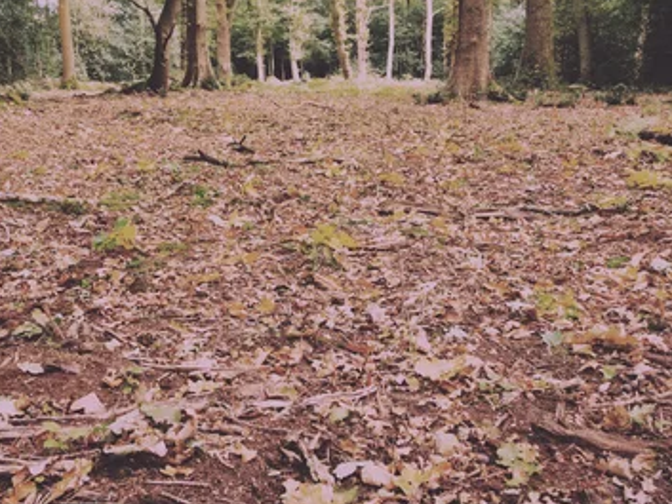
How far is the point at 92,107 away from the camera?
10.7m

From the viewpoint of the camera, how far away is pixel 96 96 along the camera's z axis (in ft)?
42.5

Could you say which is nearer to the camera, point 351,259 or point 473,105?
point 351,259

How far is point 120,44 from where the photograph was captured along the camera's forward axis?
36450 mm

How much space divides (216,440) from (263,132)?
6385 mm

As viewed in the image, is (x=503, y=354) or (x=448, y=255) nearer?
(x=503, y=354)

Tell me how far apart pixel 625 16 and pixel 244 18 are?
28.4 meters

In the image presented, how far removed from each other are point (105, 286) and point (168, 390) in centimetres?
129

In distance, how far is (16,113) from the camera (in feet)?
32.3

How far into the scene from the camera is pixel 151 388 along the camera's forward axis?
2.58 meters

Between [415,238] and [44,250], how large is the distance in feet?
9.10

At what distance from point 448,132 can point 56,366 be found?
20.1ft

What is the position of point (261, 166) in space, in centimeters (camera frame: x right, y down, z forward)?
(-84, -96, 635)

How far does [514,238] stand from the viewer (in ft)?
14.4

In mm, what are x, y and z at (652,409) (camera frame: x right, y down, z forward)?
(1293, 648, 2464)

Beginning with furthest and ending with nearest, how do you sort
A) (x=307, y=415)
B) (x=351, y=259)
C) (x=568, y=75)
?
1. (x=568, y=75)
2. (x=351, y=259)
3. (x=307, y=415)

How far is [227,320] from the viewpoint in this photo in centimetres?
329

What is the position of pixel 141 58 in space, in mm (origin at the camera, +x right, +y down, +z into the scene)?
(-13083, -13050, 37440)

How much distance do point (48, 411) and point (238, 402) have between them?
80 cm

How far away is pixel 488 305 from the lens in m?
3.41

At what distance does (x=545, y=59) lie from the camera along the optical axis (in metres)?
12.3

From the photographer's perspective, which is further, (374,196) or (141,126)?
(141,126)

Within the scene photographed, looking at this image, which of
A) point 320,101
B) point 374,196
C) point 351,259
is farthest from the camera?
point 320,101
